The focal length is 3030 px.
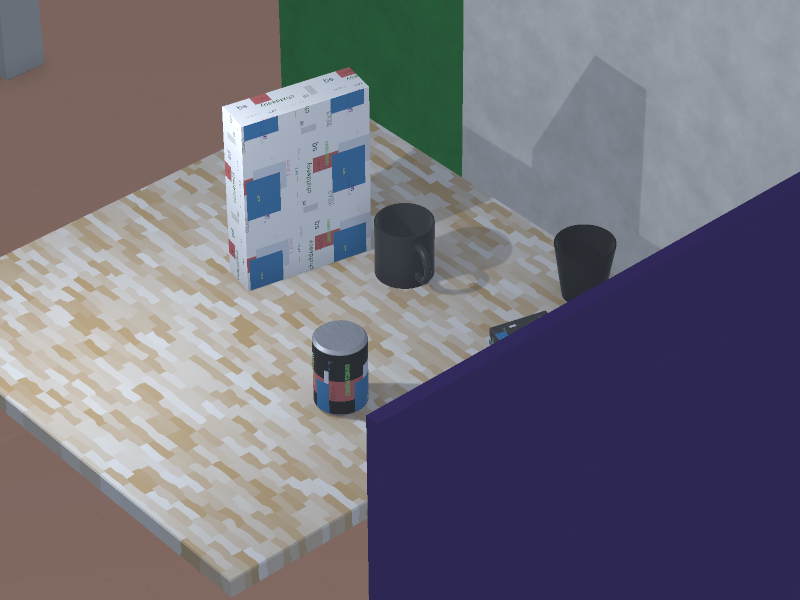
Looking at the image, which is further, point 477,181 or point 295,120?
point 477,181

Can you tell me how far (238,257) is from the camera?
4259 mm

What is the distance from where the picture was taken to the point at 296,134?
4.153 metres

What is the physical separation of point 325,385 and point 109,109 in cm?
215.9

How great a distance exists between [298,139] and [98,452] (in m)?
0.521

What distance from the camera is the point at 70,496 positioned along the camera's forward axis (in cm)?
513.8

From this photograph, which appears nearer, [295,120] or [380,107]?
[295,120]

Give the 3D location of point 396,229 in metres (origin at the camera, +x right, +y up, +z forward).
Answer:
(-0.005, 0.100, 4.307)

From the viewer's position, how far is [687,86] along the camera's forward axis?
4.445 meters

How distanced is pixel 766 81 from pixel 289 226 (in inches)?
27.90

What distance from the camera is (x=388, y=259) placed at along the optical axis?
4247 millimetres

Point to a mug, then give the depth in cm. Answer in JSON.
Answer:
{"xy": [404, 245], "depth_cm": 422.4}

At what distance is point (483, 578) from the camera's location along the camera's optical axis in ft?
11.890

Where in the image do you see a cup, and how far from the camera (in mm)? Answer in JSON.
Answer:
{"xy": [583, 258], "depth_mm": 4264}

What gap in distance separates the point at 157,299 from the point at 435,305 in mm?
390

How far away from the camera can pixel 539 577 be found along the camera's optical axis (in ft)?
12.162

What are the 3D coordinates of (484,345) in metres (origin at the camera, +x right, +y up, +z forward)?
(0.116, -0.063, 4.168)

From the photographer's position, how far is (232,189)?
419.7cm
